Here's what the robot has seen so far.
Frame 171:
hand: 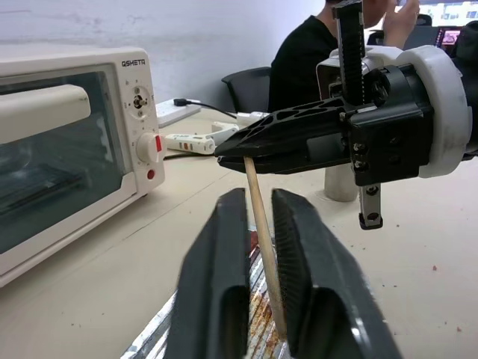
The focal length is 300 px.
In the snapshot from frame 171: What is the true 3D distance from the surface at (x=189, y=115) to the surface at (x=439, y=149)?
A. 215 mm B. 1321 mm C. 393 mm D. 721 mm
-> D
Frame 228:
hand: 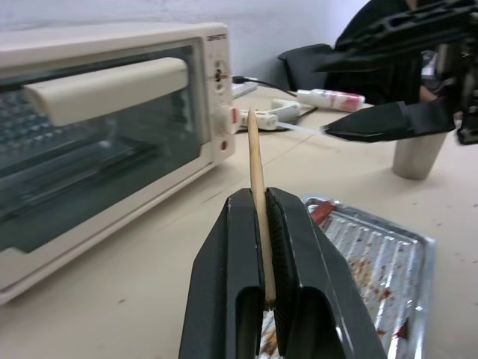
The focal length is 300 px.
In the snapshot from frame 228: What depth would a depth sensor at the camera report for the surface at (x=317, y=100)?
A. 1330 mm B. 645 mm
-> B
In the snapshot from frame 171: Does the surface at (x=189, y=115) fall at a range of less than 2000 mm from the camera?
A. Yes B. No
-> A
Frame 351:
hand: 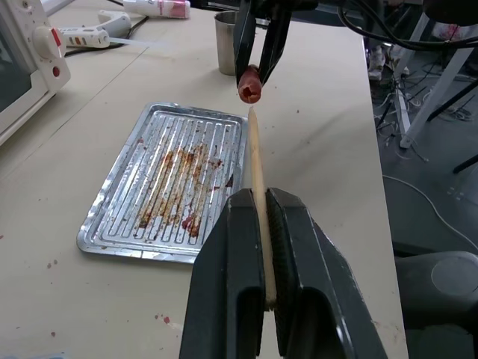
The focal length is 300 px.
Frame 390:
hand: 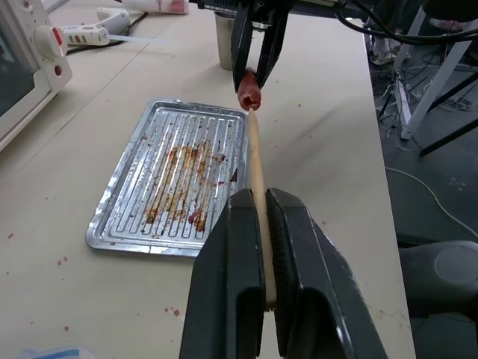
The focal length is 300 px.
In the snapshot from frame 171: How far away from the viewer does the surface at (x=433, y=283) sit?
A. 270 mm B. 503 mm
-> A
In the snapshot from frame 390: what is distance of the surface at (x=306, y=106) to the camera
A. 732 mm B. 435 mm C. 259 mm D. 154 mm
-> B
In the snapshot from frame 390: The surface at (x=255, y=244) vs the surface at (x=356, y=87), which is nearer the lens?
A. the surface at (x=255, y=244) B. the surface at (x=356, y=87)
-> A
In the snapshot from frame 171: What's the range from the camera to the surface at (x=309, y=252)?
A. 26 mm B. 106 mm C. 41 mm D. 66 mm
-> D
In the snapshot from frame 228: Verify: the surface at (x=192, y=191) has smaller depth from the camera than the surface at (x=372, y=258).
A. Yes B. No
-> B
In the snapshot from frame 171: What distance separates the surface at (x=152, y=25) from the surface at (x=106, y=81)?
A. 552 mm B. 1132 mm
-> A
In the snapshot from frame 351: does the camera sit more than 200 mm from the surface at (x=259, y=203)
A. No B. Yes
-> A
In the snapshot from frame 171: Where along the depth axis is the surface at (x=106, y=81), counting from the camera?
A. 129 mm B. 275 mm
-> B
